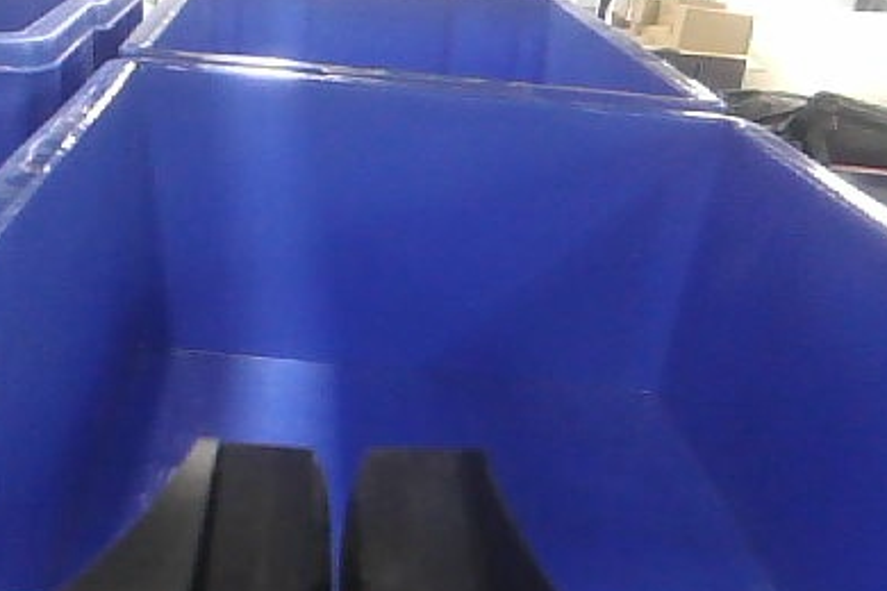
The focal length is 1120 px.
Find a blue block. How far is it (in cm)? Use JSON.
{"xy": [235, 14], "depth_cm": 98.8}
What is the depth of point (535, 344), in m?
0.649
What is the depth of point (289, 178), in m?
0.618
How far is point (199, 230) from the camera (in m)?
0.627
